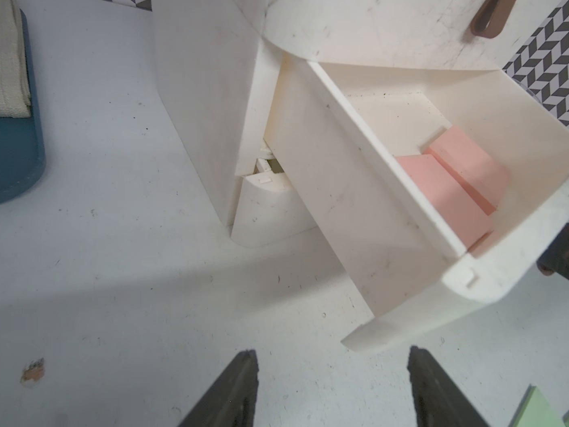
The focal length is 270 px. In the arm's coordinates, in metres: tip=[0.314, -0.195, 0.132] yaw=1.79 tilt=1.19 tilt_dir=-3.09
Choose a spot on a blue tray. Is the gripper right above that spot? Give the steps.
Blue tray: pixel (3, 166)
Where the gripper would land: (252, 393)
Error right in the picture ≈ -0.193 m
Error up in the picture ≈ 0.116 m
Picture right, in the arm's axes = (cos(yaw), sin(yaw)) = (cos(1.79), sin(1.79)) = (-0.217, 0.976)
Picture up, in the arm's axes = (-sin(yaw), cos(yaw)) = (-0.976, -0.217)
Move = error right · picture right + error up · picture up = -0.193 · (-0.217, 0.976) + 0.116 · (-0.976, -0.217) = (-0.071, -0.214) m
Goal = tip + move = (0.314, -0.195) + (-0.071, -0.214) = (0.243, -0.409) m
Distance to move = √((-0.071)² + (-0.214)²) = 0.225 m
Lined up (within 0.02 m)? 0.225 ≥ 0.02, so no
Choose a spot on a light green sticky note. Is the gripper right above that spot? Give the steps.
Light green sticky note: pixel (537, 407)
Where the gripper would land: (252, 393)
Error right in the picture ≈ 0.280 m
Error up in the picture ≈ -0.001 m
Picture right, in the arm's axes = (cos(yaw), sin(yaw)) = (cos(1.79), sin(1.79)) = (-0.217, 0.976)
Picture up, in the arm's axes = (-sin(yaw), cos(yaw)) = (-0.976, -0.217)
Move = error right · picture right + error up · picture up = 0.280 · (-0.217, 0.976) + (-0.001) · (-0.976, -0.217) = (-0.060, 0.273) m
Goal = tip + move = (0.314, -0.195) + (-0.060, 0.273) = (0.254, 0.078) m
Distance to move = √((-0.060)² + 0.273²) = 0.280 m
Lined up (within 0.02 m)? 0.280 ≥ 0.02, so no
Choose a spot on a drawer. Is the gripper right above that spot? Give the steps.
Drawer: pixel (351, 116)
Where the gripper would land: (252, 393)
Error right in the picture ≈ -0.004 m
Error up in the picture ≈ 0.071 m
Picture right, in the arm's axes = (cos(yaw), sin(yaw)) = (cos(1.79), sin(1.79)) = (-0.217, 0.976)
Picture up, in the arm's axes = (-sin(yaw), cos(yaw)) = (-0.976, -0.217)
Move = error right · picture right + error up · picture up = -0.004 · (-0.217, 0.976) + 0.071 · (-0.976, -0.217) = (-0.068, -0.019) m
Goal = tip + move = (0.314, -0.195) + (-0.068, -0.019) = (0.246, -0.214) m
Distance to move = √((-0.068)² + (-0.019)²) = 0.071 m
Lined up (within 0.02 m)? 0.071 ≥ 0.02, so no
